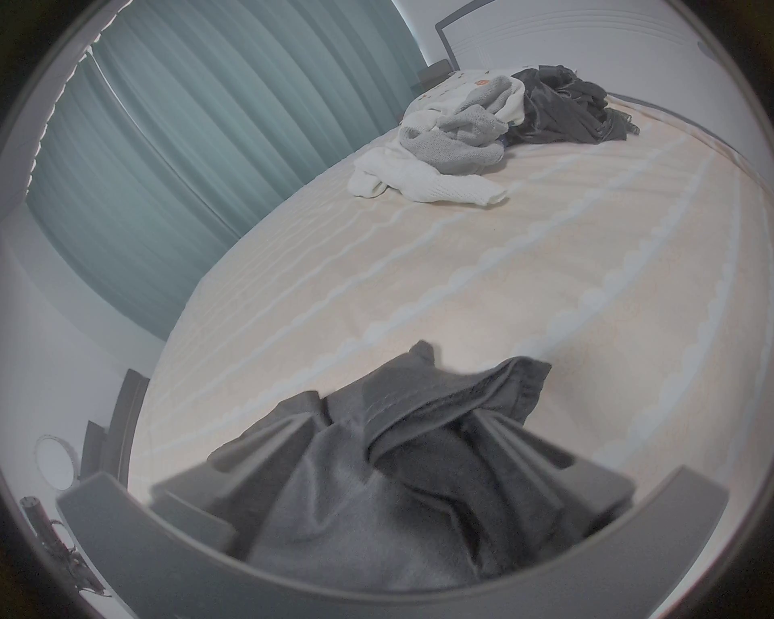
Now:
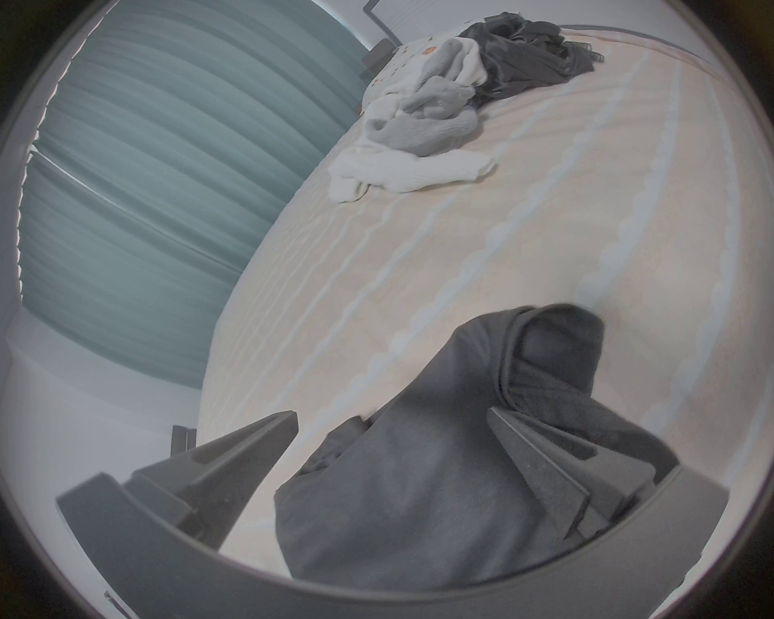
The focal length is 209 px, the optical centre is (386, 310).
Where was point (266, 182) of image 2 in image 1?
[290, 158]
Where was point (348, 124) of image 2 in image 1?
[385, 129]
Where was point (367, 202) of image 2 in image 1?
[381, 202]
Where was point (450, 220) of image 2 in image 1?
[452, 235]
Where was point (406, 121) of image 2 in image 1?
[438, 138]
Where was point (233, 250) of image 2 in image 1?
[238, 213]
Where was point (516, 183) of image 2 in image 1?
[521, 218]
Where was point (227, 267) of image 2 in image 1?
[227, 228]
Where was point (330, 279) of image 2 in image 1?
[325, 261]
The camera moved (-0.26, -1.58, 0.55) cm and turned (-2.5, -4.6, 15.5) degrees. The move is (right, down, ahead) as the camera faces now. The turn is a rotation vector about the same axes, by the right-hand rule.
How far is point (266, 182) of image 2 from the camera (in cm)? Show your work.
Same point in image 1: (290, 158)
Lens distortion: too large to triangulate
Depth by eye ≈ 107.1 cm
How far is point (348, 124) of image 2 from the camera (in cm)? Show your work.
Same point in image 1: (385, 129)
Lens distortion: too large to triangulate
Depth by eye ≈ 104.3 cm
